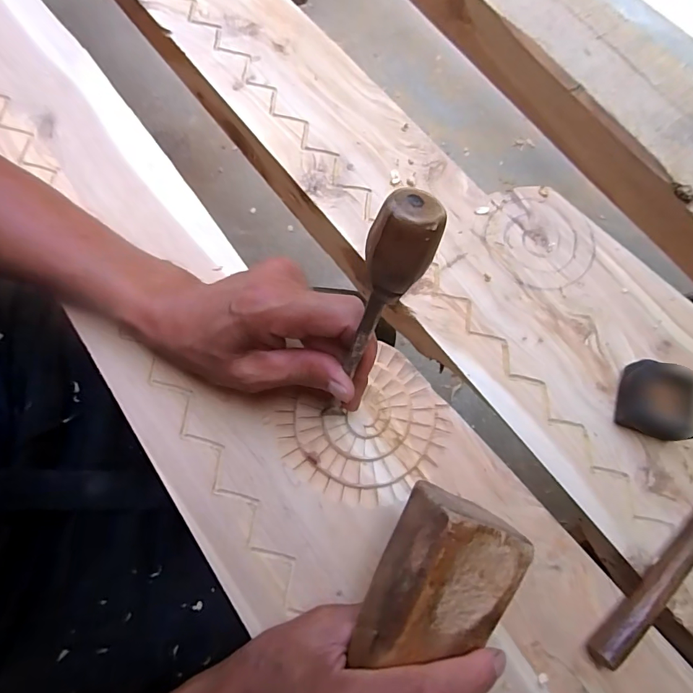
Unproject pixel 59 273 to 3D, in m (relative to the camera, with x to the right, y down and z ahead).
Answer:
(-0.185, -0.047, 0.284)

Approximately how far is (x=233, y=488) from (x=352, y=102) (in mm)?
355

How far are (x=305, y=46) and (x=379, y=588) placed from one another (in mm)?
470

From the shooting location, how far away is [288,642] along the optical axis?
0.247 metres

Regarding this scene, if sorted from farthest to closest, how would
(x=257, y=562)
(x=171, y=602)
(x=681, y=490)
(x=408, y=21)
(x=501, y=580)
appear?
1. (x=408, y=21)
2. (x=171, y=602)
3. (x=681, y=490)
4. (x=257, y=562)
5. (x=501, y=580)

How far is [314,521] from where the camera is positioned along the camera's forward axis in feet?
0.991

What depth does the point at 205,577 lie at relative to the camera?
39.2cm

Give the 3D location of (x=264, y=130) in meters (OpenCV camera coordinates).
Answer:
(-0.074, -0.193, 0.395)

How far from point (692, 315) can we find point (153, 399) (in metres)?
0.441

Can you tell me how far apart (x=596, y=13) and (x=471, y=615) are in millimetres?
551

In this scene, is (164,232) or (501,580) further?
(164,232)

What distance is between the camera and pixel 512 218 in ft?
1.266

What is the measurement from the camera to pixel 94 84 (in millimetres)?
394

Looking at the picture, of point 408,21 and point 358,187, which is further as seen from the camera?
point 408,21

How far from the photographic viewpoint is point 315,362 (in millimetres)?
266

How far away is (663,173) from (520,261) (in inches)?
6.46

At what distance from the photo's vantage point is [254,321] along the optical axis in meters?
0.238

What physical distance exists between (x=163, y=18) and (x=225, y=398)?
1.252 ft

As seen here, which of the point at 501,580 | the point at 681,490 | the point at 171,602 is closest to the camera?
the point at 501,580

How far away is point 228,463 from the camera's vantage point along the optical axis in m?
0.310

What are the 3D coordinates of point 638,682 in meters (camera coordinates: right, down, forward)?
(0.188, 0.216, 0.283)

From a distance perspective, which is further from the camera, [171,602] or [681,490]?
[171,602]

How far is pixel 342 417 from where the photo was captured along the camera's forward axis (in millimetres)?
325
